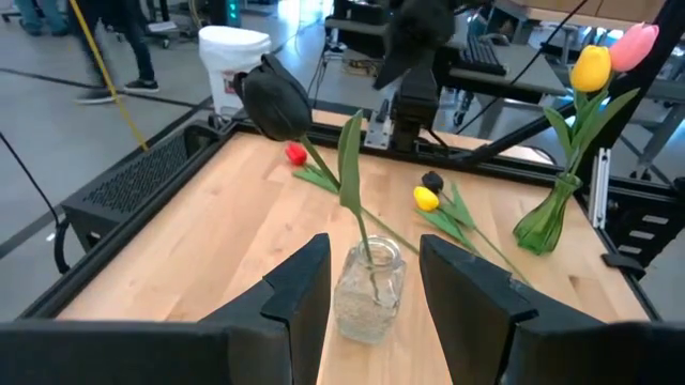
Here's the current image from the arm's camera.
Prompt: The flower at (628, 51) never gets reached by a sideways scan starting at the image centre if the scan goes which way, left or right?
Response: left

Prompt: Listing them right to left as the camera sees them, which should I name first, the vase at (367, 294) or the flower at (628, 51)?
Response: the flower

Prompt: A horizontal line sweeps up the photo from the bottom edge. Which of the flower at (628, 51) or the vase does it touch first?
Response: the vase

